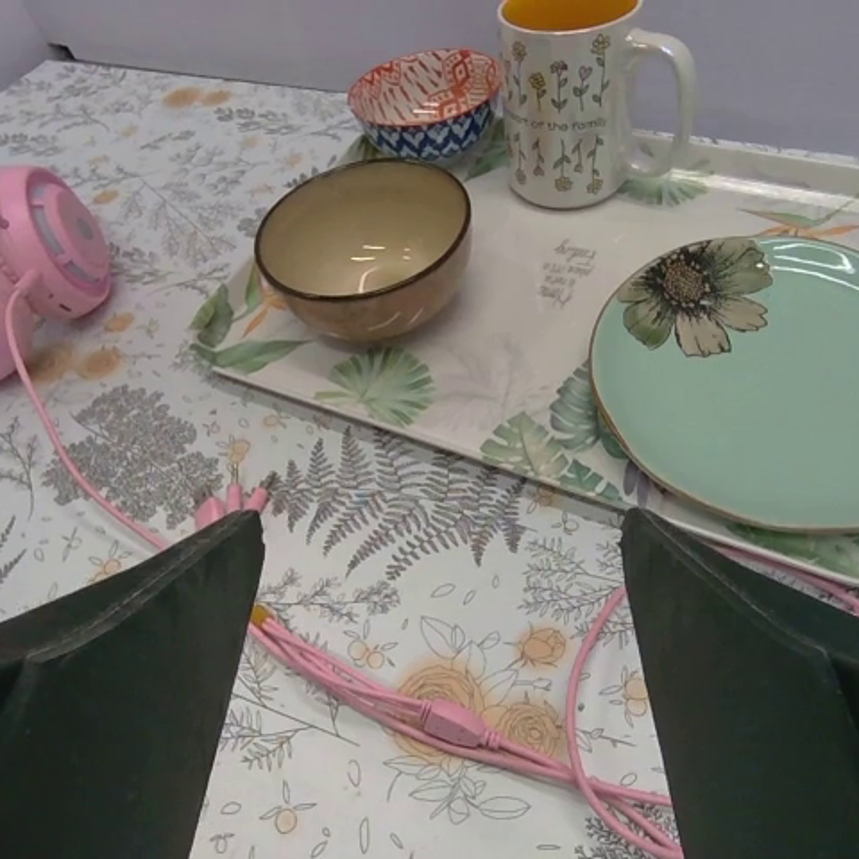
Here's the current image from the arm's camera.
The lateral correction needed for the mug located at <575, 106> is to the right.
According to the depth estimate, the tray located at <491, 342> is 43.0 centimetres from the camera.
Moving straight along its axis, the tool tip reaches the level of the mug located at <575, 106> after 35.2 centimetres.
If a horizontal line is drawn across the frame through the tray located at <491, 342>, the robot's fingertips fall below it.
